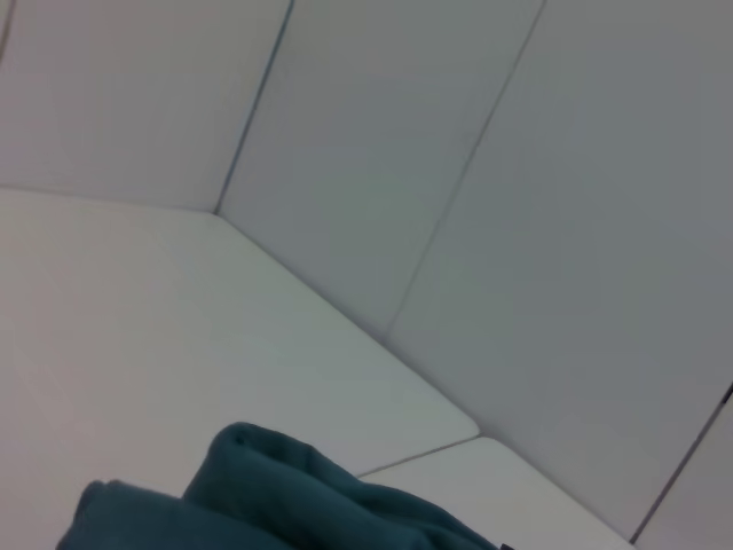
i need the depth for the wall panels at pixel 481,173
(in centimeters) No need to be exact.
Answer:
~88 centimeters
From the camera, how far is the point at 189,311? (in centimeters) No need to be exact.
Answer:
~80 centimeters
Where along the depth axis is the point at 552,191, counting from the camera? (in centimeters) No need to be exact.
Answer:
~82 centimeters
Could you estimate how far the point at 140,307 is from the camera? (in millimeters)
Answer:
~758 millimeters
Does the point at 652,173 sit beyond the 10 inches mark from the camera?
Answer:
yes
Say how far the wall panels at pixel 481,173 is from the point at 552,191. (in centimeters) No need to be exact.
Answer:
~10 centimeters
